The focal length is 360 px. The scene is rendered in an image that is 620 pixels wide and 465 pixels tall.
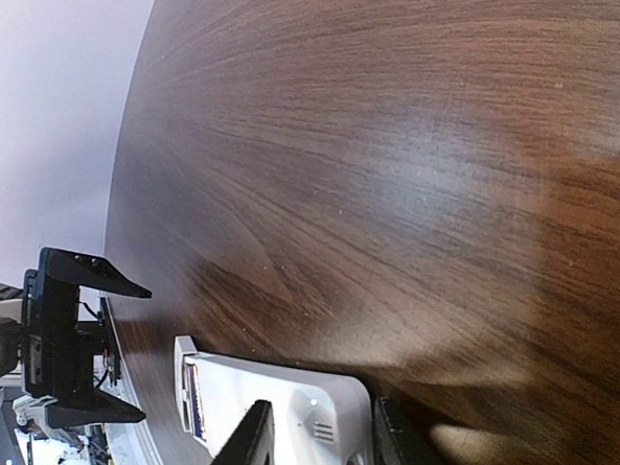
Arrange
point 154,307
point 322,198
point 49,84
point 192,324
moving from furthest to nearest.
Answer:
point 49,84 > point 154,307 > point 192,324 > point 322,198

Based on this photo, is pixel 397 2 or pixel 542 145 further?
pixel 397 2

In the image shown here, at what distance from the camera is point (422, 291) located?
0.292 ft

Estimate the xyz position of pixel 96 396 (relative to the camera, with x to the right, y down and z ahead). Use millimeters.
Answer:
(-176, 135, 234)

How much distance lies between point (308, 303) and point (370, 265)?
32 mm

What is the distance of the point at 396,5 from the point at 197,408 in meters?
0.203

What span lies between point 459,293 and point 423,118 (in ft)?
0.157

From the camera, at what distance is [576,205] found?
5.9 cm

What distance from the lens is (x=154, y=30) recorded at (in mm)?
453

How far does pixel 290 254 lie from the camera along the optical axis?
13.5 cm

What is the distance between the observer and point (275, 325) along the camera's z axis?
0.460 feet

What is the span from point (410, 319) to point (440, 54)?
0.243 feet

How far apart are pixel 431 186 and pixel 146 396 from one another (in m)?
0.369

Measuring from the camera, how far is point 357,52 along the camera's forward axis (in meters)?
0.112

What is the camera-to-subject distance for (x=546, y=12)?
2.41 inches

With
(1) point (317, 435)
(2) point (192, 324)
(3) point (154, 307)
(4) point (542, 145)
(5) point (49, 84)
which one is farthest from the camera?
(5) point (49, 84)

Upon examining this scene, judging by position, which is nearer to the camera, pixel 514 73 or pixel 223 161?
pixel 514 73

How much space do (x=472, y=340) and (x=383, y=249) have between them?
3.7cm

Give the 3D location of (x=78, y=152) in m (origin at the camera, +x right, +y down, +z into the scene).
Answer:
(-0.453, -0.155, 0.581)

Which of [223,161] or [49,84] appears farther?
[49,84]

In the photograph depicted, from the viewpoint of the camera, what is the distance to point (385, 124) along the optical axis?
0.334ft

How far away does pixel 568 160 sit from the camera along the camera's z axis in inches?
2.39

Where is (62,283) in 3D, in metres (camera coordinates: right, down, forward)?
(-0.190, 0.040, 0.225)
